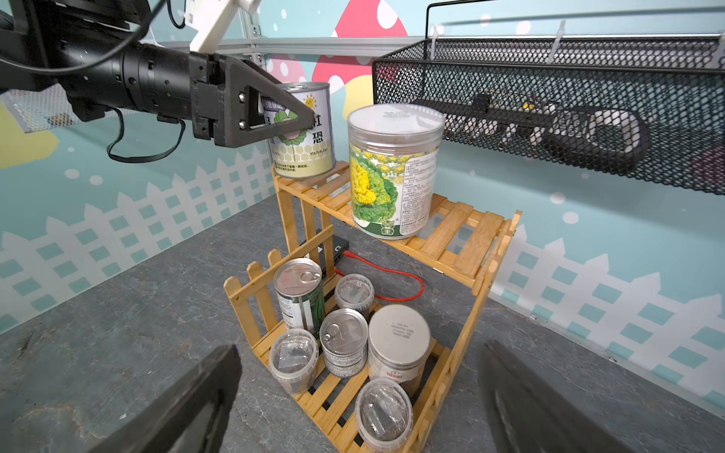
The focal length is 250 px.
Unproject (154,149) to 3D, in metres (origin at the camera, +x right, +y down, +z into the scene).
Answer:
(-0.501, -0.161, 0.624)

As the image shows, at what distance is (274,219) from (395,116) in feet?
2.033

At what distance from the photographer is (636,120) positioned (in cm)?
23.8

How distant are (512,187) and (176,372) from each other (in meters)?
0.666

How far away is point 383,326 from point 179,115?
1.096 ft

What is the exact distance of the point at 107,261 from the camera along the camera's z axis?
24.72 inches

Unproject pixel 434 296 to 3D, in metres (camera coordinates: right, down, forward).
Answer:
(0.166, 0.155, 0.548)

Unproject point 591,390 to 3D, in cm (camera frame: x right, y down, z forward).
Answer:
(37.3, 25.4, 40.3)

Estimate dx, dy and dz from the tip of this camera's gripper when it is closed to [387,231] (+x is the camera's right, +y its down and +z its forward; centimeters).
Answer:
(2.9, -4.0, 15.0)

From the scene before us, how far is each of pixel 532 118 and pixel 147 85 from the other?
410 mm

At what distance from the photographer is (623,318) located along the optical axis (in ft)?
1.461

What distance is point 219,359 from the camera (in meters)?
0.085

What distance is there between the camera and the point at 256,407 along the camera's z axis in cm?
38.9

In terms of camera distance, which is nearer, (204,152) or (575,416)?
(575,416)

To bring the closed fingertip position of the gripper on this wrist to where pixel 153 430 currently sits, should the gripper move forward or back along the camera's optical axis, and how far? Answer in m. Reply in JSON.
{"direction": "back", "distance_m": 0.036}

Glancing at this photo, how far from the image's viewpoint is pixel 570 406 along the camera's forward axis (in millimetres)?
64

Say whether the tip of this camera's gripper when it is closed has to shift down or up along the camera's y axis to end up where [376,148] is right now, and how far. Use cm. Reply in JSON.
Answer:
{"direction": "up", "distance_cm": 10.4}

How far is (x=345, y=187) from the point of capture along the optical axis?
372 millimetres

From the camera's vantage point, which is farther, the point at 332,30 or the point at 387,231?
the point at 332,30

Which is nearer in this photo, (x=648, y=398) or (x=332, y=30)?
(x=648, y=398)

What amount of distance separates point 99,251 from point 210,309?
0.340 metres

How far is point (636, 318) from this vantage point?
434 millimetres

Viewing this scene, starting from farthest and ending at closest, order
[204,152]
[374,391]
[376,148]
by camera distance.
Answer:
1. [204,152]
2. [374,391]
3. [376,148]

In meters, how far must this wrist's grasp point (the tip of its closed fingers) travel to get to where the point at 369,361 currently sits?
0.310

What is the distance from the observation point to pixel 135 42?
0.220m

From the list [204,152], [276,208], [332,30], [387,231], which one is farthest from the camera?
[276,208]

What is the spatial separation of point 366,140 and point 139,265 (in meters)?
0.709
